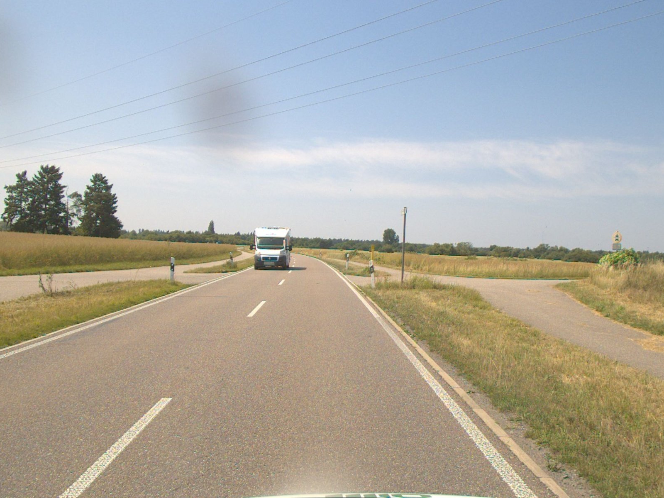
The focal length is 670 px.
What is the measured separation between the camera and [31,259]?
4076 cm

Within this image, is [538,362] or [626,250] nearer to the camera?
[538,362]

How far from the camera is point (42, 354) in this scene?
9460 mm

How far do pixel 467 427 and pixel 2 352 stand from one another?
274 inches

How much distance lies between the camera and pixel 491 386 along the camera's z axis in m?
7.35

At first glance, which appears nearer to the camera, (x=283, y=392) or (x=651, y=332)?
(x=283, y=392)

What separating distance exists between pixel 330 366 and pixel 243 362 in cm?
120

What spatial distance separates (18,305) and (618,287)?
20.1 meters

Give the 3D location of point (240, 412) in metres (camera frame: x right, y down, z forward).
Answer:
(-0.84, 1.43, 6.18)

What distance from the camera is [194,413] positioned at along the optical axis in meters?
6.19

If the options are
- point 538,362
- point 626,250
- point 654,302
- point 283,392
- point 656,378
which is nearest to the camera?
point 283,392

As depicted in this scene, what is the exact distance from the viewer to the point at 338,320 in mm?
14002

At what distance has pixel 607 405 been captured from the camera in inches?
259

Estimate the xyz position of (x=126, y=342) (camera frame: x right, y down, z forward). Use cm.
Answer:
(-325, 141, 1064)

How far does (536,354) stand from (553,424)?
4127mm

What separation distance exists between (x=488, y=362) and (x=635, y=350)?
4.05 m

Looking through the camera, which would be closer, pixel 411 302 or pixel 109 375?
pixel 109 375

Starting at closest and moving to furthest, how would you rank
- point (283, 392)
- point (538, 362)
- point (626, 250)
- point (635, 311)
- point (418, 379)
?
point (283, 392) → point (418, 379) → point (538, 362) → point (635, 311) → point (626, 250)

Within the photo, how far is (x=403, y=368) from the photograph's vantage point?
28.0 ft

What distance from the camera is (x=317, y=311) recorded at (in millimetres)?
15671

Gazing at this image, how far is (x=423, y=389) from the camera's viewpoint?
7387 mm

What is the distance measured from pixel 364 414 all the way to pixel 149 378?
2945 mm

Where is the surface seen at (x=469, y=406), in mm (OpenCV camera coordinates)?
(1358, 1483, 6597)
